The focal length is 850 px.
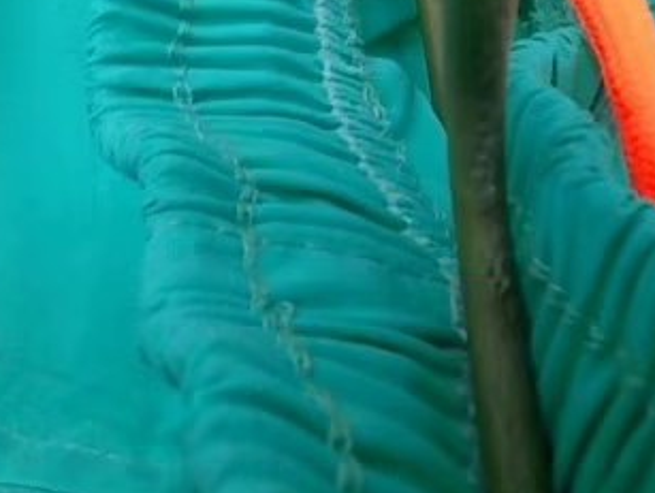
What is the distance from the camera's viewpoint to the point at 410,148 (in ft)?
0.35

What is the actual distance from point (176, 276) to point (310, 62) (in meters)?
0.03

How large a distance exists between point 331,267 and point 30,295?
1.90 inches

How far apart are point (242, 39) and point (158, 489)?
0.185ft

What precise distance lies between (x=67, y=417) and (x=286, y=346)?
0.04 meters

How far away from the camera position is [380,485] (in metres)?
0.07

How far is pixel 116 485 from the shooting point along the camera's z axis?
0.11 metres

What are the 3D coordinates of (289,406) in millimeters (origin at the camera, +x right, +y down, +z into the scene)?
(-3, 14, 75)

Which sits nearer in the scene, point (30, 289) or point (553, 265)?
point (553, 265)

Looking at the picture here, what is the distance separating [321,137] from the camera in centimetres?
9.3

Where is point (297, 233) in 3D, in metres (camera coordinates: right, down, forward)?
(-0.003, -0.001, 0.083)

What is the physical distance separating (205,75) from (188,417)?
0.125ft

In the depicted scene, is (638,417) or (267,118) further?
(267,118)

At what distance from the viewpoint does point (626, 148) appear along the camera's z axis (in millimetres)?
80

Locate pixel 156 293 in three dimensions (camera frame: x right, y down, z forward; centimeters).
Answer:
(-1.6, 0.4, 8.0)

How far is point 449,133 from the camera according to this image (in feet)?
0.27

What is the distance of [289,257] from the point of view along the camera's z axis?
0.08 meters

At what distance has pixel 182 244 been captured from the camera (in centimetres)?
8.1

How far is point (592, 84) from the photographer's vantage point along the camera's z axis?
0.09m

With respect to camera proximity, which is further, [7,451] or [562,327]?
[7,451]
